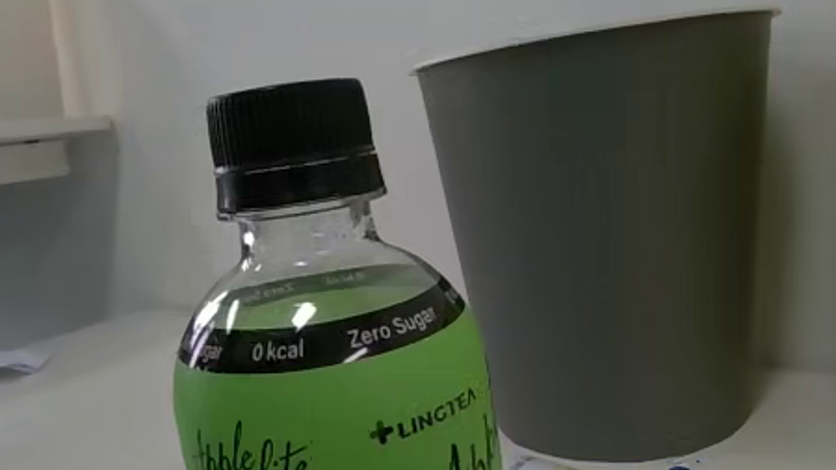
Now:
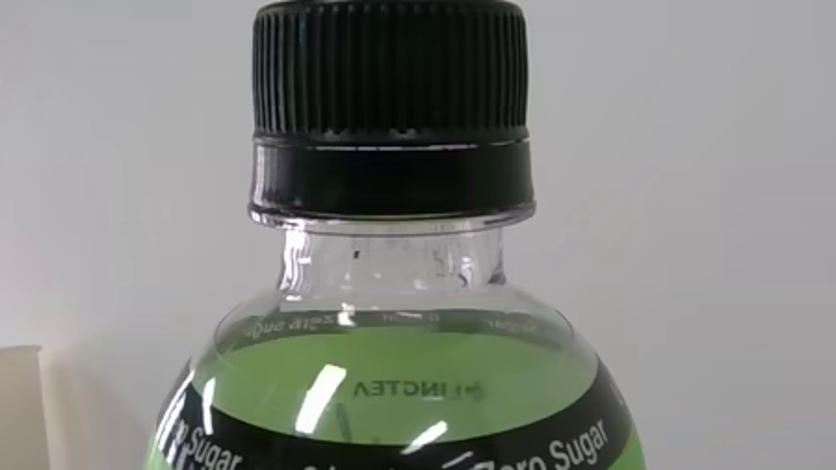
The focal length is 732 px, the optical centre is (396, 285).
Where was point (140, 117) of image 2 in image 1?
out of view
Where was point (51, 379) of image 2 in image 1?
out of view
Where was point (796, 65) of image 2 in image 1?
out of view
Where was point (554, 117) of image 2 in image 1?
out of view
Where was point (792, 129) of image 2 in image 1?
out of view
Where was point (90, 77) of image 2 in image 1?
out of view
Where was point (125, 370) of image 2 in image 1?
out of view
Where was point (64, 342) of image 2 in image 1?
out of view
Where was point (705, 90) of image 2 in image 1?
out of view
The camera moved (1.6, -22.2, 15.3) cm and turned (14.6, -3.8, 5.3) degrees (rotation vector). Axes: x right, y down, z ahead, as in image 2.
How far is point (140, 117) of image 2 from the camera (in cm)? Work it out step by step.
Same point in image 1: out of view, so can't triangulate
Depth by eye ≈ 67.2 cm
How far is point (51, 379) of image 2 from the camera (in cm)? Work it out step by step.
Same point in image 1: out of view, so can't triangulate
Depth by eye ≈ 86.0 cm
